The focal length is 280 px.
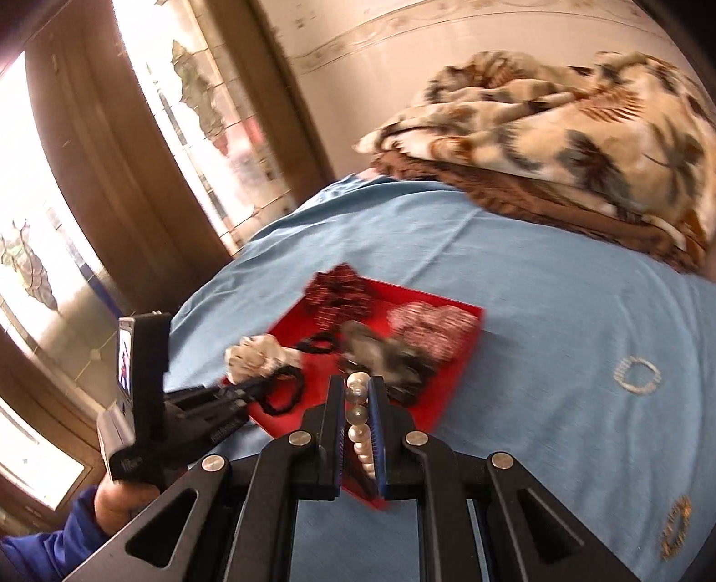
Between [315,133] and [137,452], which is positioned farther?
[315,133]

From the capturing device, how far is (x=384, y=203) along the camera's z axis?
0.635 meters

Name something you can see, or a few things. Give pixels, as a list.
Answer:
- pearl bracelet [357,415]

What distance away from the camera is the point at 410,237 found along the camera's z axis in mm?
506

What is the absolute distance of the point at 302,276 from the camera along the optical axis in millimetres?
503

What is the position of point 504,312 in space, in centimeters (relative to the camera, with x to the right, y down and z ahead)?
(18.6, 2.4, 31.9)

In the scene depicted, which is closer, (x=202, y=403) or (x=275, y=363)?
(x=202, y=403)

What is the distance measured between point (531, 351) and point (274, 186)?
3.541 feet

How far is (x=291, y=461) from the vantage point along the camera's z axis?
6.4 centimetres

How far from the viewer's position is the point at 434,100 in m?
0.629

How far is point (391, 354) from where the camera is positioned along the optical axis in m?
0.229

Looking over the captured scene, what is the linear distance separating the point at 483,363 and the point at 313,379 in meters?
0.195

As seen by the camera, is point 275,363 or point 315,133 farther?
point 315,133

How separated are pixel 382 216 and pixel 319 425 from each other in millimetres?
556

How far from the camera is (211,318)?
48.5 centimetres

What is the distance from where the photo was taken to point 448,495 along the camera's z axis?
0.167 feet

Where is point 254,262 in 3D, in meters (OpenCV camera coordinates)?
(-0.231, -0.066, 0.596)

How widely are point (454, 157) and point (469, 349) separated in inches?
15.66
